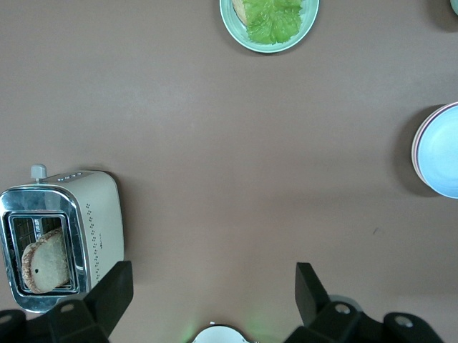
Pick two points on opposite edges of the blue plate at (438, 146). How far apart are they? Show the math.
True size ≈ 16.2 cm
Edge pixels: (437, 115), (437, 191)
Size in pixels = 191 − 115 = 76 px
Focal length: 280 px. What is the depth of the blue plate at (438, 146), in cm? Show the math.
Distance from the camera = focal length × true size / size in pixels = 280 × 16.2 / 76 = 59.7 cm
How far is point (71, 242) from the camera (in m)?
0.49
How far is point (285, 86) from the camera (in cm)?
59.8
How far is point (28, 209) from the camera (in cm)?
48.0
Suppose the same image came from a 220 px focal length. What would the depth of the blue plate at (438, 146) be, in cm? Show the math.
Distance from the camera = focal length × true size / size in pixels = 220 × 16.2 / 76 = 46.9 cm
